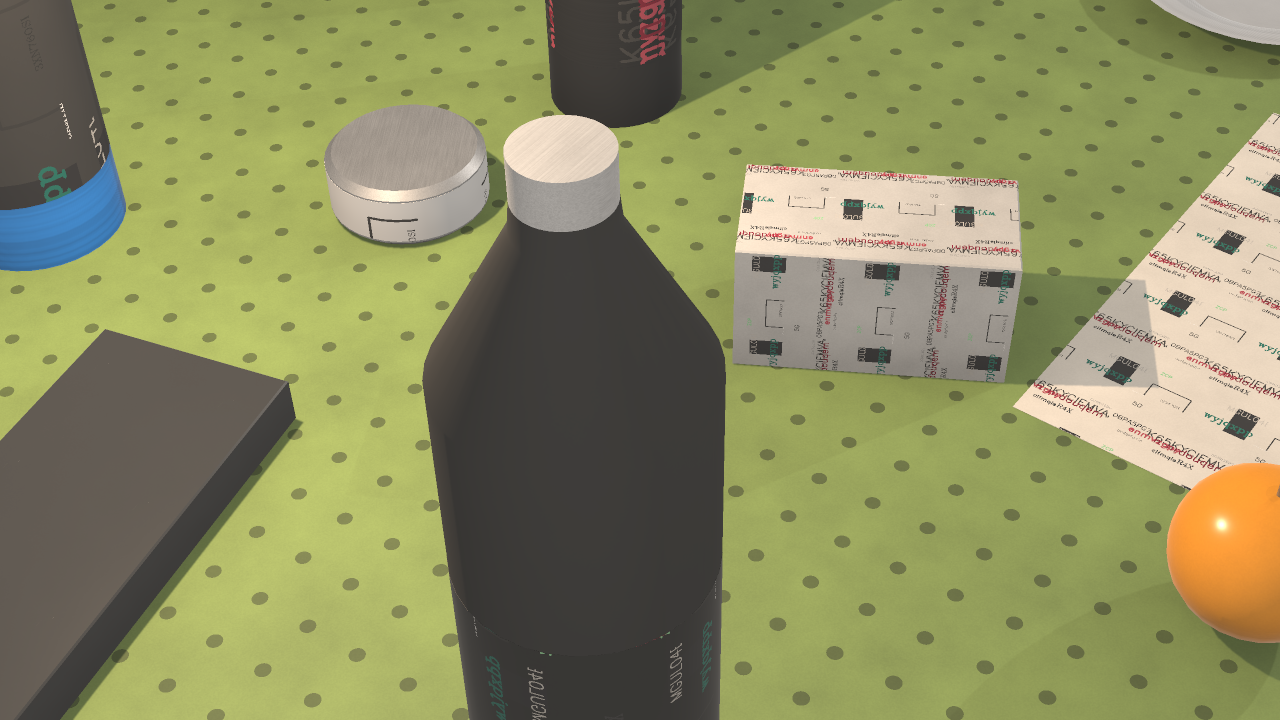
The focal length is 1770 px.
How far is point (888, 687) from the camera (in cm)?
71.3
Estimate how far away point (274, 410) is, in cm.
81.1
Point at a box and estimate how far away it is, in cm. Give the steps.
Position in the image: (877, 272)
Edges: (735, 265), (1020, 282)
Size in pixels = sqrt((1020 - 735)**2 + (282 - 265)**2) = 286 px
Physical size ~ 12.9 cm
Distance = focal length * physical size / size in pixels = 1770 * 12.9 / 286 = 79.8 cm
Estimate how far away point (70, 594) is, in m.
0.72
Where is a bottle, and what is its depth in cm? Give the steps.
Position in the image: (579, 455)
Edges: (427, 417), (724, 417)
Size in pixels = 724 - 427 = 297 px
Physical size ~ 8.4 cm
Distance = focal length * physical size / size in pixels = 1770 * 8.4 / 297 = 50.1 cm
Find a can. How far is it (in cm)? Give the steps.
Position in the image: (407, 174)
Edges: (328, 185), (486, 163)
Size in pixels = sqrt((486 - 328)**2 + (185 - 163)**2) = 160 px
Physical size ~ 8.2 cm
Distance = focal length * physical size / size in pixels = 1770 * 8.2 / 160 = 90.7 cm
